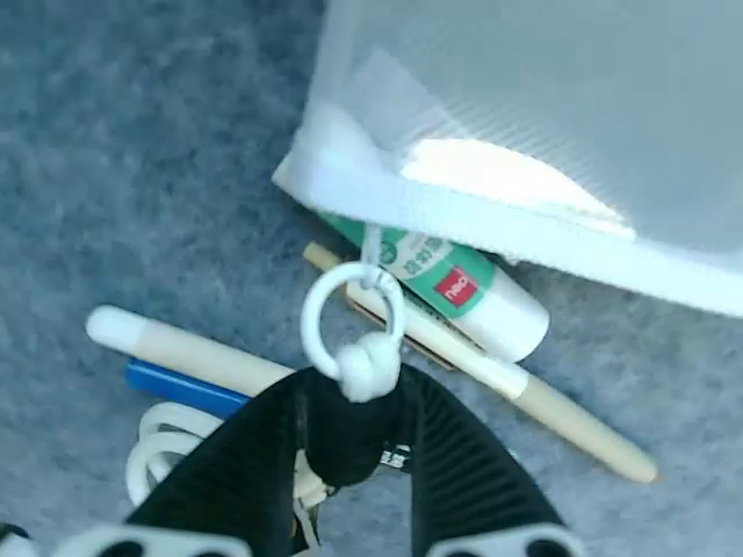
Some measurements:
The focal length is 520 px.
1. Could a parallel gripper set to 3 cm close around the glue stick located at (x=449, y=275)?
Yes
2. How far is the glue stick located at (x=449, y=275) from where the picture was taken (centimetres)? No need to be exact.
13 cm
